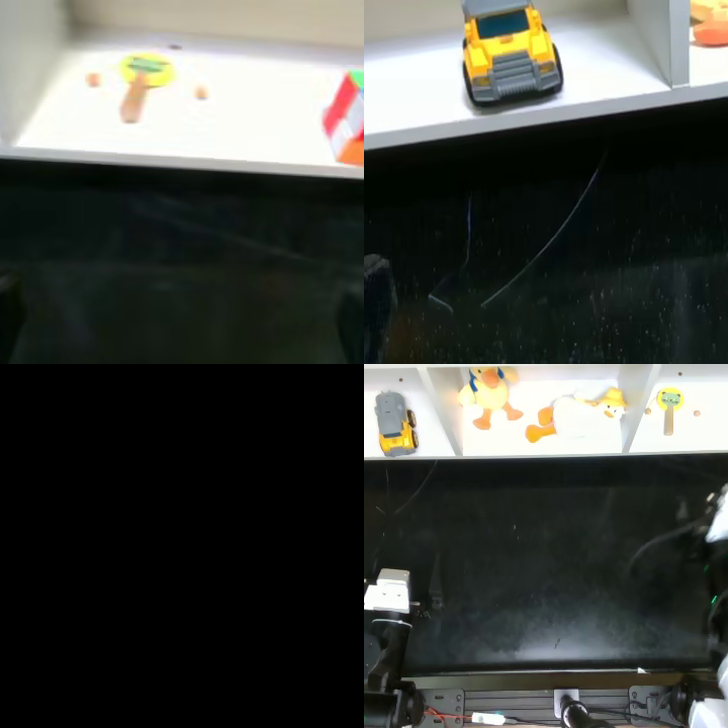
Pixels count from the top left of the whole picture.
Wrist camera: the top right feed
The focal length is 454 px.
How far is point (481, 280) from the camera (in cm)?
31.1
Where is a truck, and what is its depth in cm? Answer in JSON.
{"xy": [511, 39], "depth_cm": 28.9}
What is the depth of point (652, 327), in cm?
26.6
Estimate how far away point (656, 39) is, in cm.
32.8
